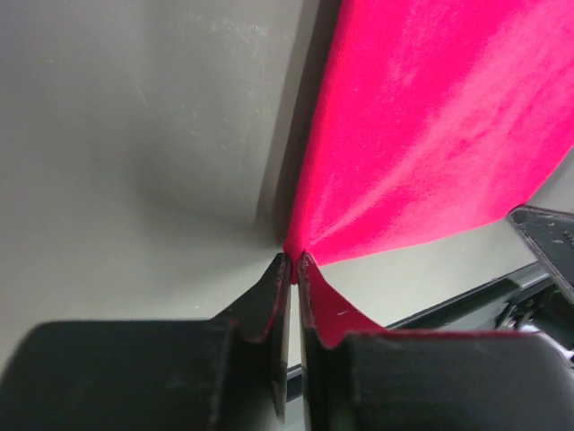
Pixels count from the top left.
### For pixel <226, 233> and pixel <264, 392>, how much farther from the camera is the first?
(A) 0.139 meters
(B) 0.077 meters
(B)

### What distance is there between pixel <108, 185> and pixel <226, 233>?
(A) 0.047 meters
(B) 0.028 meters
(A)

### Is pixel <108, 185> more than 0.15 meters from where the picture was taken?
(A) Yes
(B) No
(B)

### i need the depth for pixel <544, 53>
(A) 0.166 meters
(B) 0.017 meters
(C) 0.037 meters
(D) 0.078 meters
(A)

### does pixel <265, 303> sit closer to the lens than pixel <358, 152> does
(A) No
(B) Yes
(B)

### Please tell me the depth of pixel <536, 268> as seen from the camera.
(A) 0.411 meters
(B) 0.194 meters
(A)

